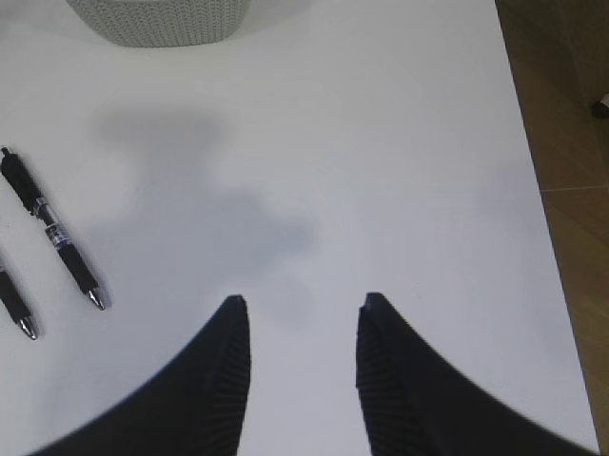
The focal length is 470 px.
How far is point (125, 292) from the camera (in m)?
0.346
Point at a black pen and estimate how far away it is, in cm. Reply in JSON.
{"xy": [13, 170], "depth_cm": 35.2}
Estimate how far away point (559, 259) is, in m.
1.137
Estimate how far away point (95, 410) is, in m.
0.324
